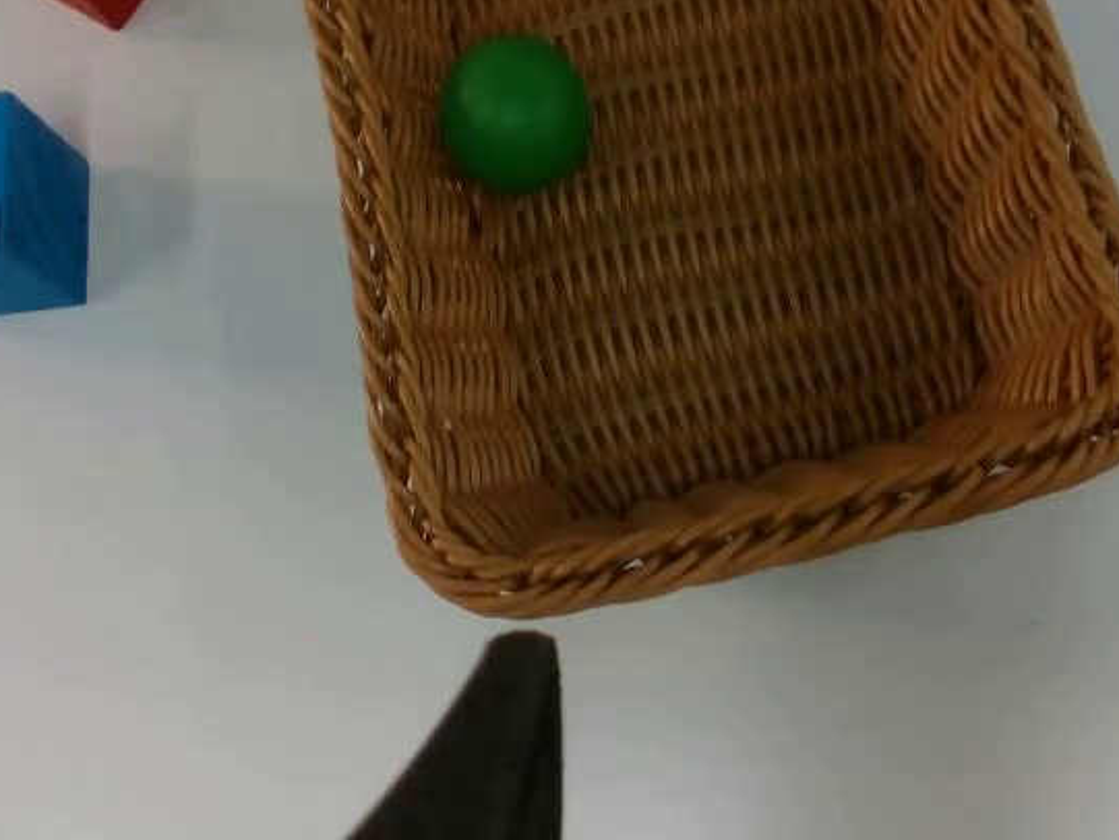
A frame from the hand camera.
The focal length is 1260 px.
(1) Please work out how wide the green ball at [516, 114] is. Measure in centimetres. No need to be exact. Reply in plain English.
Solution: To fit around the green ball at [516, 114], the fingers should spread 4 cm.
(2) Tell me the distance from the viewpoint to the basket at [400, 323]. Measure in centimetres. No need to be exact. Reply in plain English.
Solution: The basket at [400, 323] lies at roughly 32 cm from the camera.
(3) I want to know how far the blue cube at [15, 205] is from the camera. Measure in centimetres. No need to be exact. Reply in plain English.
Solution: The camera sees the blue cube at [15, 205] at a depth of 36 cm.
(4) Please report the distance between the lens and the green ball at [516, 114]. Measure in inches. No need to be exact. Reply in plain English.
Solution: The green ball at [516, 114] appears at a camera distance of 14 in.
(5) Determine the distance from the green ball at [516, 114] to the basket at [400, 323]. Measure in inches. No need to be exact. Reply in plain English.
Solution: distance from the green ball at [516, 114] to the basket at [400, 323] is roughly 3 in
